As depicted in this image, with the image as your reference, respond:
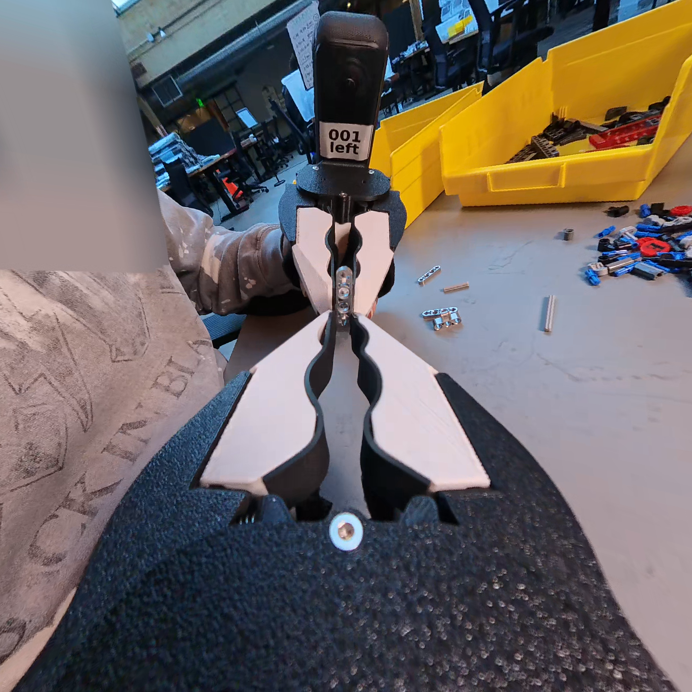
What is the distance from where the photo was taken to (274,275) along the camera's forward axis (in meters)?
0.33

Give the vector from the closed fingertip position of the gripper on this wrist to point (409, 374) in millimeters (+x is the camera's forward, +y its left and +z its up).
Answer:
(-57, -21, -24)

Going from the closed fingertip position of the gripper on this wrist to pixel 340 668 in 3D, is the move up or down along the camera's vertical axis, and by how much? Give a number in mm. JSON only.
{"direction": "down", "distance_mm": 57}

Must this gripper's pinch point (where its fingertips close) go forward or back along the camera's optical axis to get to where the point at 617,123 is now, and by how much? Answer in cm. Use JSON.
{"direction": "forward", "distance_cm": 23.3}

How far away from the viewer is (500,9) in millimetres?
2424

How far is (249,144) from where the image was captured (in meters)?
5.00

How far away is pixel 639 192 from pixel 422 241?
20.6cm

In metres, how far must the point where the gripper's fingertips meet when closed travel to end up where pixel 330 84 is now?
0.15

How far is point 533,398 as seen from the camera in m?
0.18

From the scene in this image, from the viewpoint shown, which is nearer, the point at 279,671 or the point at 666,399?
the point at 279,671

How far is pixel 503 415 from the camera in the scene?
0.18 metres

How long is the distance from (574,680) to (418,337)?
0.23 metres

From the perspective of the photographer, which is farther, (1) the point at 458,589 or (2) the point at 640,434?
(2) the point at 640,434

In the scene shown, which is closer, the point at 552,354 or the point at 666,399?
the point at 666,399

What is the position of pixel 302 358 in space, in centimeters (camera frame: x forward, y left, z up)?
(10.3, 1.5, -0.4)

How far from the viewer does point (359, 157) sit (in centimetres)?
23.3

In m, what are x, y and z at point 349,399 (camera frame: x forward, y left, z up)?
(0.241, -0.003, -0.044)

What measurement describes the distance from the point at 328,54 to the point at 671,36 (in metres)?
0.49

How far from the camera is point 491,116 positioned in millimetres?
398

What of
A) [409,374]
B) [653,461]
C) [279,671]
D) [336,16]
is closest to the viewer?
[279,671]

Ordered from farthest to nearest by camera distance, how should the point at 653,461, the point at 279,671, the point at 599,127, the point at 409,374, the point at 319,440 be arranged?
the point at 599,127
the point at 653,461
the point at 409,374
the point at 319,440
the point at 279,671

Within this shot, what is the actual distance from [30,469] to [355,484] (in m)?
0.19

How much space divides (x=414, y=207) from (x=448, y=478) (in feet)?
1.46

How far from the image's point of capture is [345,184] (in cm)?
21.9

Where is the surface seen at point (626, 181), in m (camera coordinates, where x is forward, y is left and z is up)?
(0.267, -0.257, 0.151)

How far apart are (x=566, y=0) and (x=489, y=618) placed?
636.2 centimetres

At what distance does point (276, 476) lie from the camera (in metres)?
0.07
